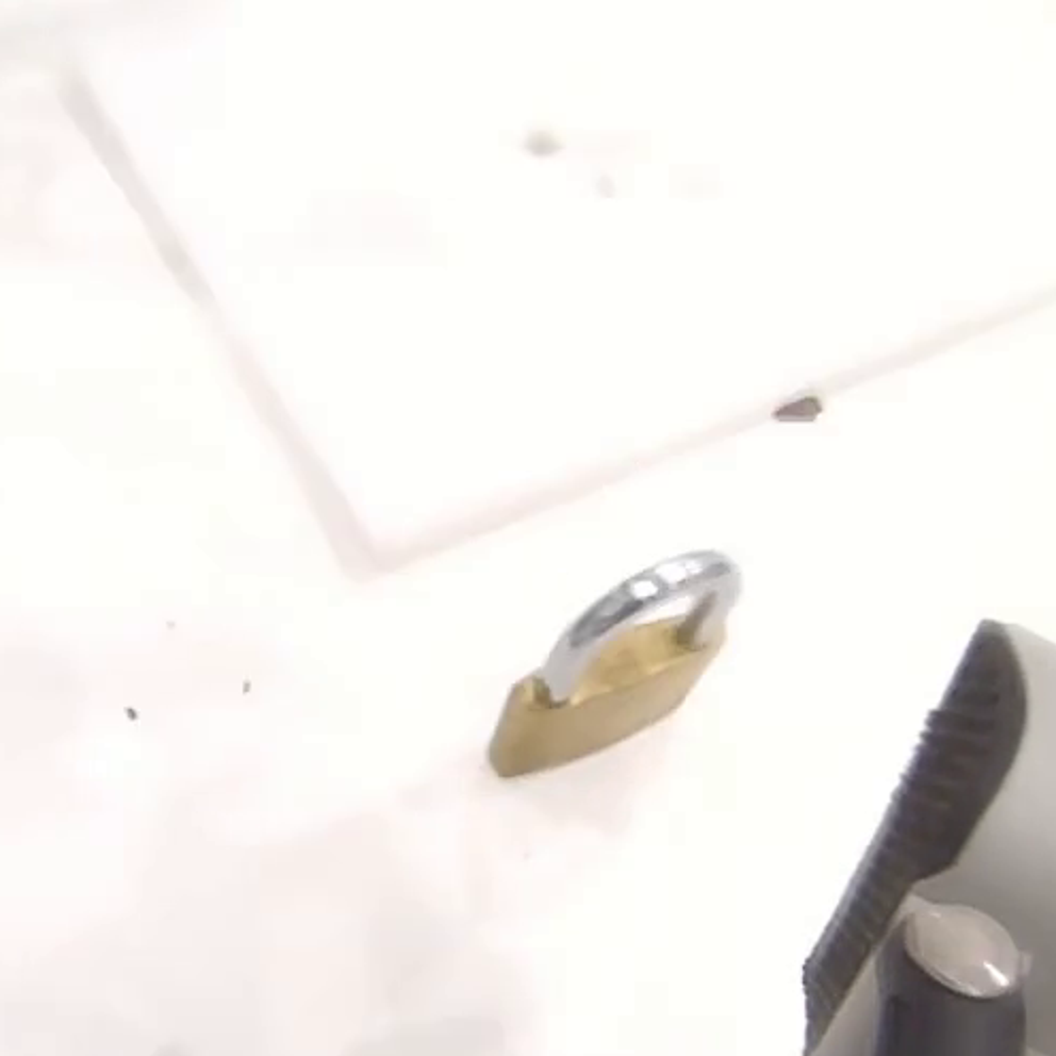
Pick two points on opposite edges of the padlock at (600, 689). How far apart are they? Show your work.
Actual span ≈ 6.2 cm
Opposite edges: (512, 779), (728, 562)
Span in the image = √((728 - 512)² + (779 - 562)²) = 306 px
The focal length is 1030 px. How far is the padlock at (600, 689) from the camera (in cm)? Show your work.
Distance = focal length × actual span / span in the image = 1030 × 6.2 / 306 = 20.9 cm
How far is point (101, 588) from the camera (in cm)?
22.7
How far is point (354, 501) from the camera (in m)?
0.24
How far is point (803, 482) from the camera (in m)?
0.26
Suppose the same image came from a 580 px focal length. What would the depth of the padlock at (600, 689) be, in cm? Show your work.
Distance = focal length × actual span / span in the image = 580 × 6.2 / 306 = 11.8 cm
